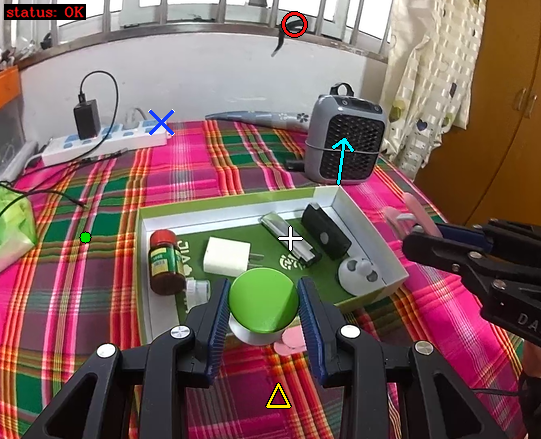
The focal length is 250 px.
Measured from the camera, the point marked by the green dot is 22.7cm away.
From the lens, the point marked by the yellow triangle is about 15.5cm away.
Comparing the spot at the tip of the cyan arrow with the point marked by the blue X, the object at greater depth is the point marked by the blue X.
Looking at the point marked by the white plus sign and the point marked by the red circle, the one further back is the point marked by the red circle.
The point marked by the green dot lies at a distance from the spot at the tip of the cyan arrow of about 34.5cm.
